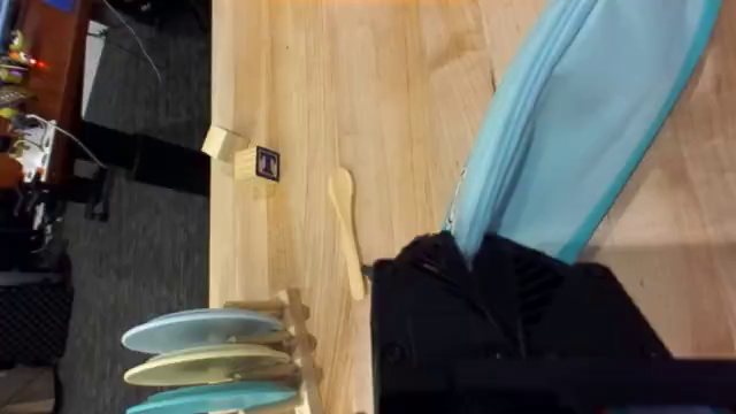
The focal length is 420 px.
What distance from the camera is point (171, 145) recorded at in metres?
1.33

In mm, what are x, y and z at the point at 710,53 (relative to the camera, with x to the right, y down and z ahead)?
(187, -86, 227)

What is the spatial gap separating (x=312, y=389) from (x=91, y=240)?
8.752 feet

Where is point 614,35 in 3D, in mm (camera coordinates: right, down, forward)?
(117, -82, 196)

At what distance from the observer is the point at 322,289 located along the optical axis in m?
0.35

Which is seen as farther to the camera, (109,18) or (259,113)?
(109,18)

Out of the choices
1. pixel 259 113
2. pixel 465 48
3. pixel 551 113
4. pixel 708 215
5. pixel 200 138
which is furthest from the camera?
pixel 200 138

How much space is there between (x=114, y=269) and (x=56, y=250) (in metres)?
0.76

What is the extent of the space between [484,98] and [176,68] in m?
2.34

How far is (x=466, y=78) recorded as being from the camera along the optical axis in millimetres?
306

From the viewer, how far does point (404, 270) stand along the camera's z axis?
14.4cm

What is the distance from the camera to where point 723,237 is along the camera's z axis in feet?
0.69

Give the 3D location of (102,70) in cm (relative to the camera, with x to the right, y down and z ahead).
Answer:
(-173.6, -93.1, 277.3)

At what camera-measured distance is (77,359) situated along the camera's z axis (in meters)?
2.34

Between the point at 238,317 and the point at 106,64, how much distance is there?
3.14 meters

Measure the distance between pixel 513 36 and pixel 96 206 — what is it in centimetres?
273.9

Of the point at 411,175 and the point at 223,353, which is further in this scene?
the point at 411,175

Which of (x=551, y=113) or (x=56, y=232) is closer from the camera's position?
(x=551, y=113)

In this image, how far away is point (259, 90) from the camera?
438 millimetres

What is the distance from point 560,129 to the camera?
0.643ft

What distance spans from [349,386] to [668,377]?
263 millimetres

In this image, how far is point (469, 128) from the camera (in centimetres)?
29.8

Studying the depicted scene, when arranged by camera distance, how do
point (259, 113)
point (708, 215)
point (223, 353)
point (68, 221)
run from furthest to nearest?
point (68, 221), point (259, 113), point (223, 353), point (708, 215)
